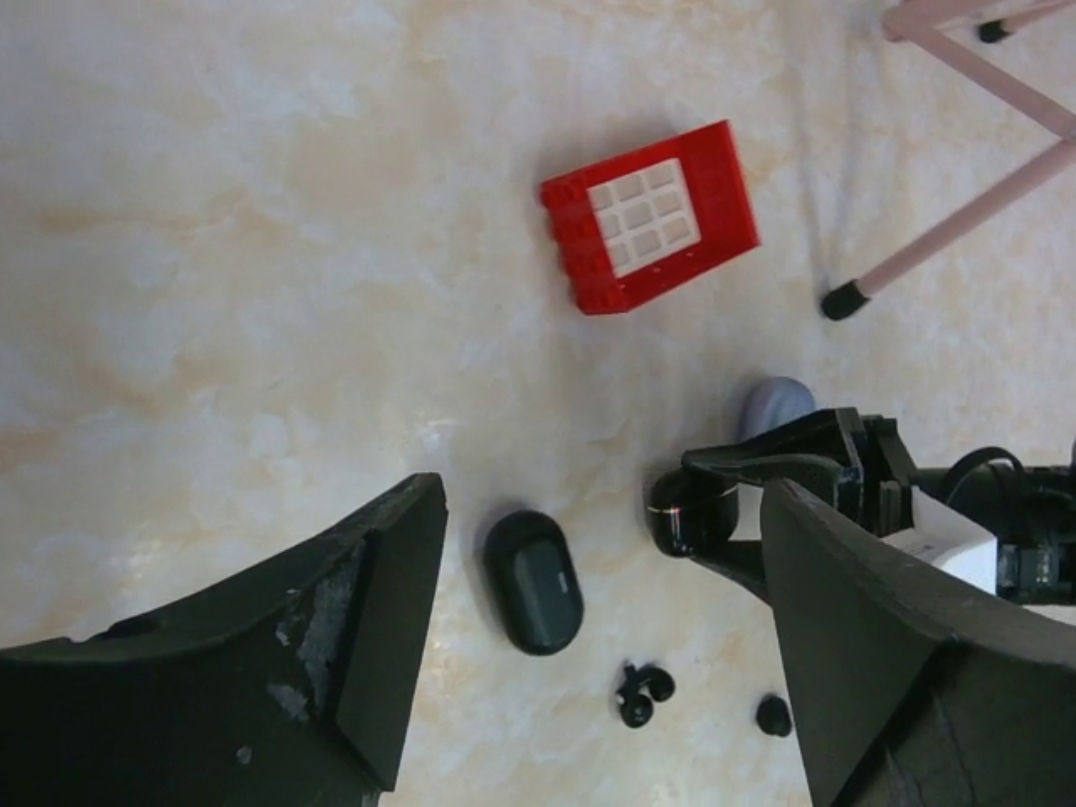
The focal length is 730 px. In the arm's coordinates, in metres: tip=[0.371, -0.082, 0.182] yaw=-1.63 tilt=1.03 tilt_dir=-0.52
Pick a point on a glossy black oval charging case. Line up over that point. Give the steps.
Glossy black oval charging case: at (533, 580)
Where the gripper would land: (344, 455)
Error right in the image ~ 0.074 m
Error up in the image ~ -0.055 m
Image right, in the arm's axes = (cos(yaw), sin(yaw)) = (cos(-1.63), sin(-1.63)) = (-0.059, -0.998)
Image up, in the arm's axes = (-sin(yaw), cos(yaw)) = (0.998, -0.059)
Move = error right * image right + error up * image up = 0.074 * (-0.059, -0.998) + (-0.055) * (0.998, -0.059) = (-0.059, -0.071) m
New position = tip + move = (0.371, -0.082) + (-0.059, -0.071) = (0.312, -0.153) m
Length of the move = sqrt((-0.059)**2 + (-0.071)**2) = 0.092 m
Lined up already (within 0.02 m)? 0.092 >= 0.02, so no
